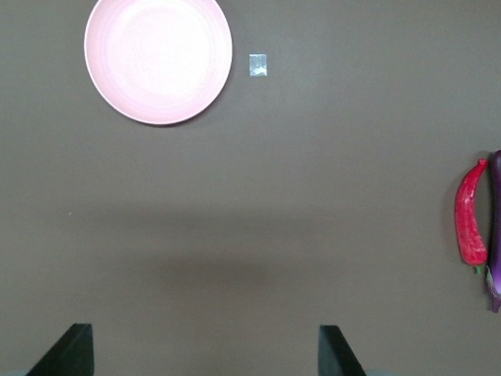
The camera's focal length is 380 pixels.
Q: The small pale tag: how far above or below the gripper axis, as the wrist camera sees it?
A: Moving 20.2 centimetres up aligns it.
Q: How far ahead, along the approach direction, is the small pale tag from the gripper fingers?
A: About 39.4 centimetres along the axis.
Q: The small pale tag, left or right of the fingertips, and how much?
A: Roughly 4.9 centimetres to the right.
